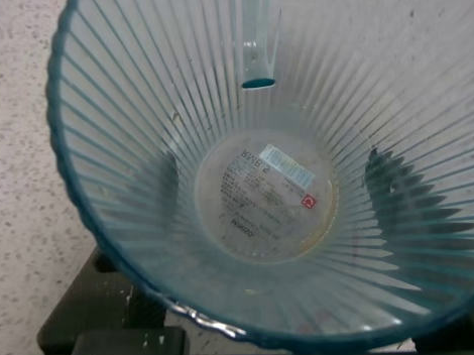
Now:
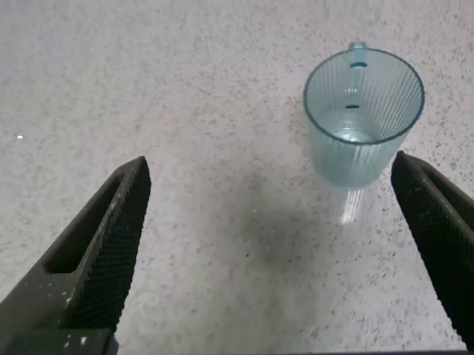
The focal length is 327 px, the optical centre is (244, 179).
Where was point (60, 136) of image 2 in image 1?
out of view
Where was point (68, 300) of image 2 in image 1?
on the gripper
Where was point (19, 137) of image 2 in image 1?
out of view
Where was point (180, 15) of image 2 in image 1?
out of view
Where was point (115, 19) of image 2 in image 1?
out of view
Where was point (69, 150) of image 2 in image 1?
out of view
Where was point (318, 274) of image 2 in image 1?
out of view
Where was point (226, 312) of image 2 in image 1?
out of view
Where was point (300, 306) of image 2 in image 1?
out of view
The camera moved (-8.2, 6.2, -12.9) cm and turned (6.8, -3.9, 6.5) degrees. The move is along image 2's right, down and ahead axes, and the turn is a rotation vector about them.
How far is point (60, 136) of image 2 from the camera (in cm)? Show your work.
Match in image 1: out of view, so can't triangulate
Depth by eye ~ 42.4 cm
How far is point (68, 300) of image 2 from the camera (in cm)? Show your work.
Match in image 1: it moves with the camera, so can't triangulate
Depth by eye ~ 6.8 cm
